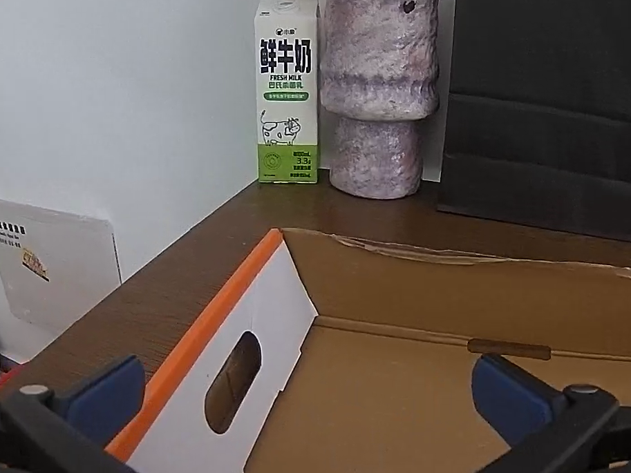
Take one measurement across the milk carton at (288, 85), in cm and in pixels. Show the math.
Actual span ~ 7.2 cm
Opposite edges: (256, 86), (317, 85)
Span in pixels = sqrt((317 - 256)**2 + (86 - 85)**2) = 61 px
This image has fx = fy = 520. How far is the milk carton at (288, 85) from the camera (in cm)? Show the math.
Distance from the camera = focal length * actual span / span in pixels = 520 * 7.2 / 61 = 61.4 cm
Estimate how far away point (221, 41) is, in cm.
70.4
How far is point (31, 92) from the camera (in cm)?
87.3
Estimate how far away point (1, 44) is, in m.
0.85
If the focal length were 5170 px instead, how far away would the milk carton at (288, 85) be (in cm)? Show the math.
Distance from the camera = focal length * actual span / span in pixels = 5170 * 7.2 / 61 = 610.2 cm
